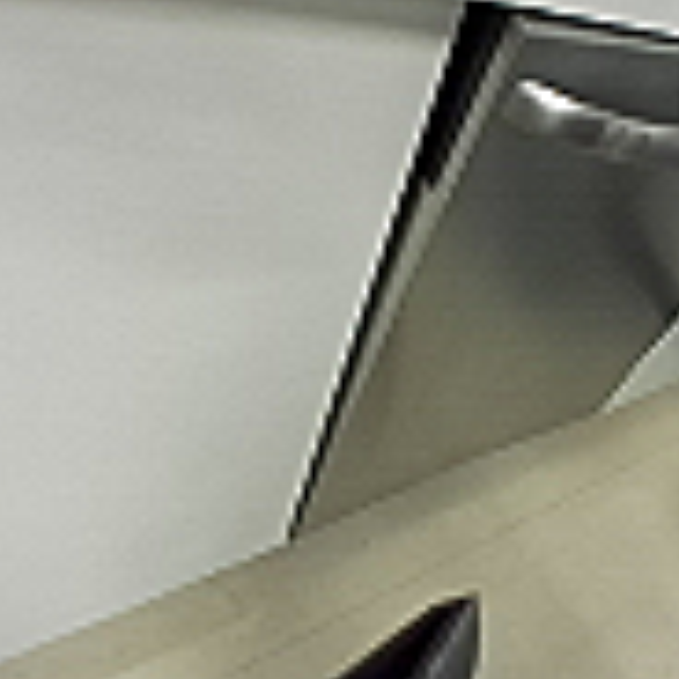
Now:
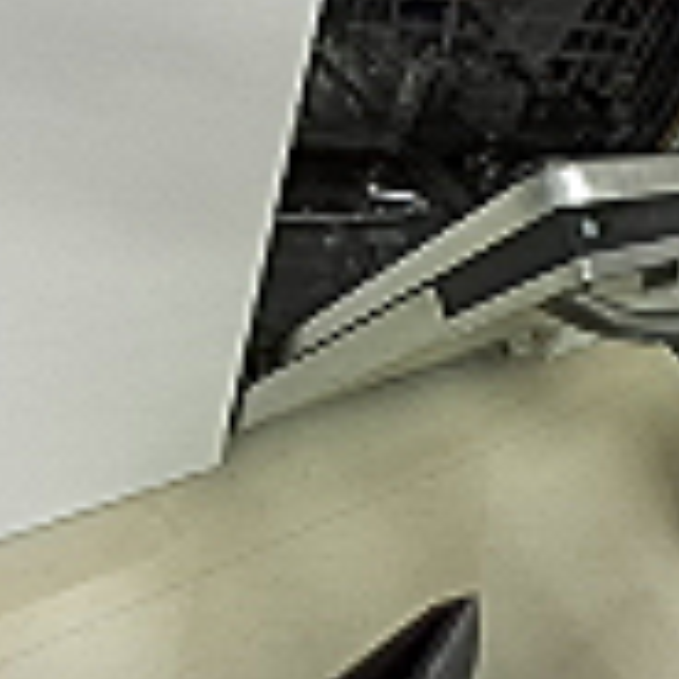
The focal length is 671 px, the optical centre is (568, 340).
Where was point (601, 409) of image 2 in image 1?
[652, 463]
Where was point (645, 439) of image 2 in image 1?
out of view
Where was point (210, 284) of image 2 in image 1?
[294, 383]
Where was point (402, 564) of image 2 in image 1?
hidden
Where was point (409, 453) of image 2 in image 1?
[466, 518]
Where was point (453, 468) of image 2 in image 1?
[510, 533]
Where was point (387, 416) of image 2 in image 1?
[443, 479]
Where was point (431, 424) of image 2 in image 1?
[486, 486]
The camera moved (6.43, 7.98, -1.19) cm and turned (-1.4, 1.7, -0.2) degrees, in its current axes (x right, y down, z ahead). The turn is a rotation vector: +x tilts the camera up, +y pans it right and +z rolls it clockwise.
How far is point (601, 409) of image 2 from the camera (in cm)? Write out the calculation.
Same point in image 1: (652, 463)
Lens distortion: small
Corrected for the turn = (652, 463) rotated by (1.4, -1.7, 0.2) degrees = (631, 446)
Shift in y = 446 - 409 = 37 px
Pixels from centre = 446 - 340 = 106 px
Depth = (focal length × move down - pixels from centre × move ahead) / shift = (671 × 7.98 - 106 × (-1.19)) / 37 = (5354.58 - (-126.14)) / 37 = 5480.72 / 37 = 148.1 cm
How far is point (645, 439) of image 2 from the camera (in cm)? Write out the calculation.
Same point in image 1: out of view, so can't triangulate
Depth by eye ≈ 146.1 cm
